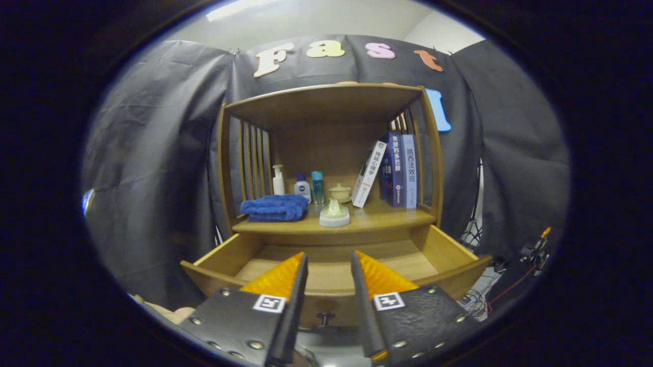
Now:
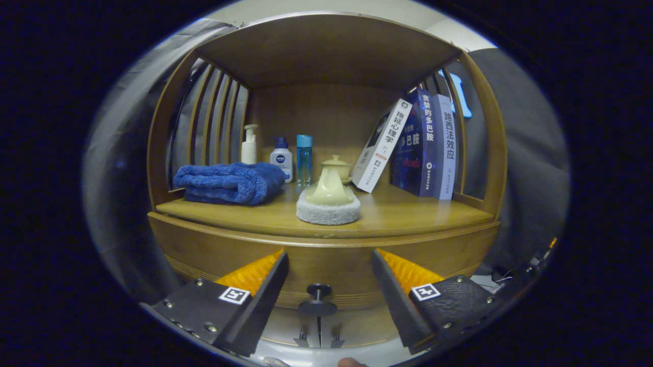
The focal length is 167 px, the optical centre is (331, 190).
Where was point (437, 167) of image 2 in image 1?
[404, 188]
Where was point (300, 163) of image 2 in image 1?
[315, 190]
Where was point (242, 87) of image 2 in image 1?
[263, 132]
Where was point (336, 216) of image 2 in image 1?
[338, 223]
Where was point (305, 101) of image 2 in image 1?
[313, 141]
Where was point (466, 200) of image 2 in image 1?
[422, 208]
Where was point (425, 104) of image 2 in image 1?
[394, 143]
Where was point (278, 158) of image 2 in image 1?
[300, 188]
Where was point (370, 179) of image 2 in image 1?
[360, 199]
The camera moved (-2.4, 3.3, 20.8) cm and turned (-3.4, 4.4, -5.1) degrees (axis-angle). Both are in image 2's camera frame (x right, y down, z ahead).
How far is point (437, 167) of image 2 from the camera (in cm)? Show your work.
Match in image 1: (404, 188)
Lens distortion: too large to triangulate
Estimated depth ~ 28.2 cm
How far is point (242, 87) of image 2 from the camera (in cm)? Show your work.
Match in image 1: (263, 132)
Lens distortion: too large to triangulate
Estimated depth ~ 37.2 cm
